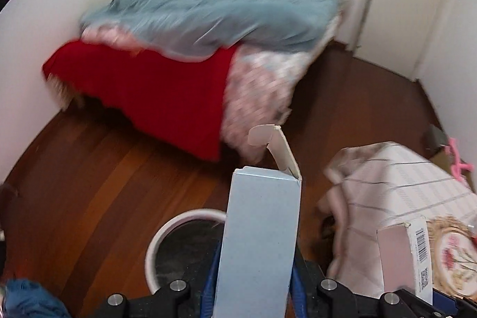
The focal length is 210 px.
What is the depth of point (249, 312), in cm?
8.8
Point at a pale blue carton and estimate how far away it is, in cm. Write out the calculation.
Location: (257, 266)
Endpoints: (222, 242), (294, 252)
Apparent size = sqrt((294 - 222)^2 + (252 - 242)^2) = 73 px
Physical size: about 3.4 cm
Depth = focal length * physical size / apparent size = 210 * 3.4 / 73 = 9.8 cm
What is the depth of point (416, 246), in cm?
13.2
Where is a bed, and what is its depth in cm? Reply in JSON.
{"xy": [215, 22], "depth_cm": 41.5}
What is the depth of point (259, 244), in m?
0.095
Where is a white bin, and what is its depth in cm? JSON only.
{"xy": [184, 227], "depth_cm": 48.3}
